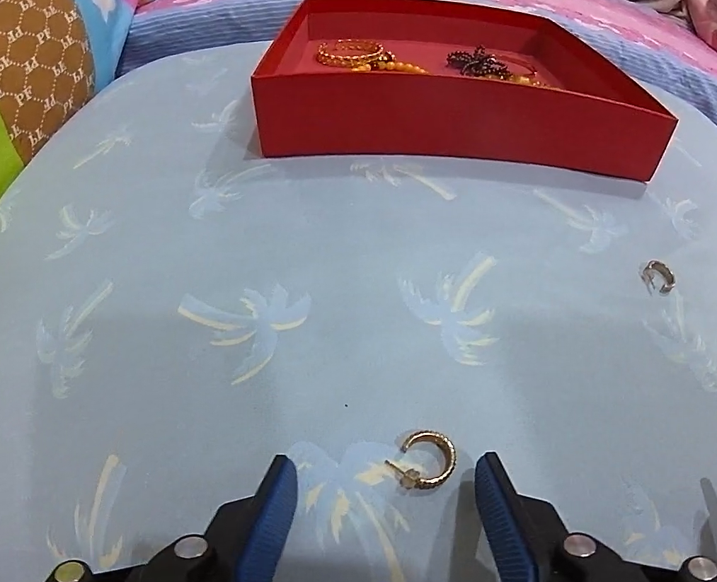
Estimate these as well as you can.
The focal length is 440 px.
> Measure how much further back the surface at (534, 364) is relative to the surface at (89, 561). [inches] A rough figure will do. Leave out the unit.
2
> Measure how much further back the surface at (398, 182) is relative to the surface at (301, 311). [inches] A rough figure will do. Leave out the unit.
2
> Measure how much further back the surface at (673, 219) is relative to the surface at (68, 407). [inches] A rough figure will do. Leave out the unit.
3
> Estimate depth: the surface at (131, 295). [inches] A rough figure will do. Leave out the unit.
7
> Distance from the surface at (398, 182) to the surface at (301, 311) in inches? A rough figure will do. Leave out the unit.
4
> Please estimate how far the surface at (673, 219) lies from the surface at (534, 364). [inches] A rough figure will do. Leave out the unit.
6
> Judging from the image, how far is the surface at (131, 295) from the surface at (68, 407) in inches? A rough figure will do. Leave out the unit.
2
